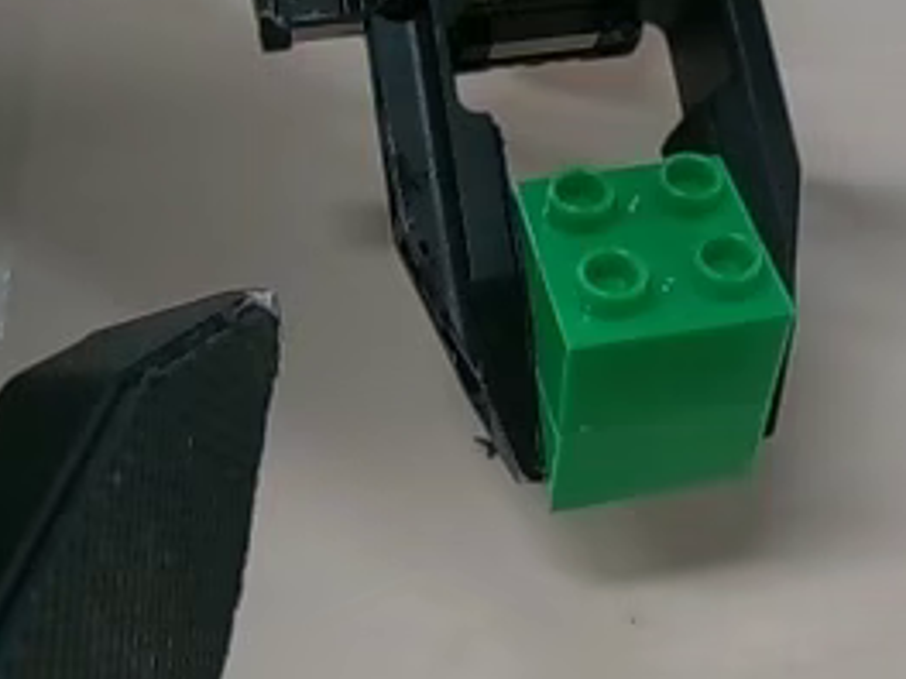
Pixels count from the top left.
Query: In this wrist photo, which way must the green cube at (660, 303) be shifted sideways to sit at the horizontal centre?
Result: left
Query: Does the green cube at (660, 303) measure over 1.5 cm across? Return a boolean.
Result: true
